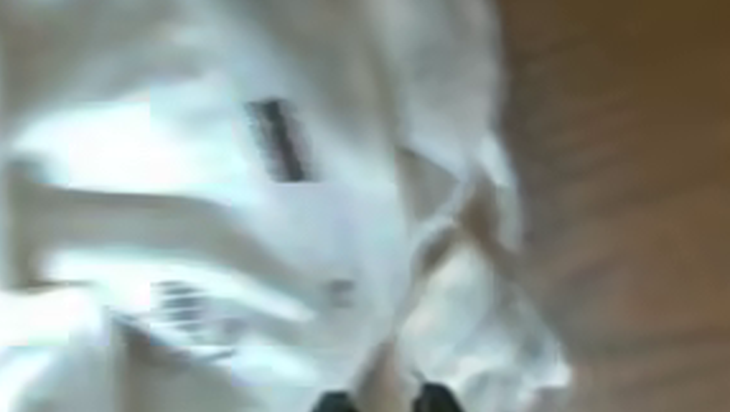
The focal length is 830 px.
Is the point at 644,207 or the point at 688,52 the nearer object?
the point at 688,52

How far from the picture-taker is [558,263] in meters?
0.227

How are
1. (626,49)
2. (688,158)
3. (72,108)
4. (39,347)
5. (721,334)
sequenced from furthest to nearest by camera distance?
(721,334) → (688,158) → (626,49) → (39,347) → (72,108)

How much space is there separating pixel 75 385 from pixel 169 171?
0.046 m

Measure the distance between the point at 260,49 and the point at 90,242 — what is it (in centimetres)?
4.0

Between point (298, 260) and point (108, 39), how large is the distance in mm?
45

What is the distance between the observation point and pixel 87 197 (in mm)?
126

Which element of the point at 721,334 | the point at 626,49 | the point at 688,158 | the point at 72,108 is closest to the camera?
the point at 72,108

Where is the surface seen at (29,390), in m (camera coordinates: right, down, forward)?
(-0.058, 0.032, 0.146)

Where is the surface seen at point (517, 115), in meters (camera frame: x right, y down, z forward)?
(0.037, -0.022, 0.199)

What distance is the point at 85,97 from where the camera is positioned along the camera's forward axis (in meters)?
0.117

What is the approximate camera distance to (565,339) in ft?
0.801

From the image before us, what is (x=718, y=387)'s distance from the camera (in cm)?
26.8

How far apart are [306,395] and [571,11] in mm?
104

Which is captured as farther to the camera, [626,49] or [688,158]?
[688,158]

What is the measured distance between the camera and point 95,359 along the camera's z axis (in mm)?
143

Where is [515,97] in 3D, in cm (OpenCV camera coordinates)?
(3.6, -2.6, 19.6)

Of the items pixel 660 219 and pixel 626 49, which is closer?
pixel 626 49

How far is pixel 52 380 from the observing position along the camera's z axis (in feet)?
0.477

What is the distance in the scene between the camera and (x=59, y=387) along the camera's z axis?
146 mm

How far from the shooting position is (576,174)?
0.693 feet

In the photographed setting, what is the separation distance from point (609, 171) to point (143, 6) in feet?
0.449

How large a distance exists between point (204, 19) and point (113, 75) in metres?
0.015
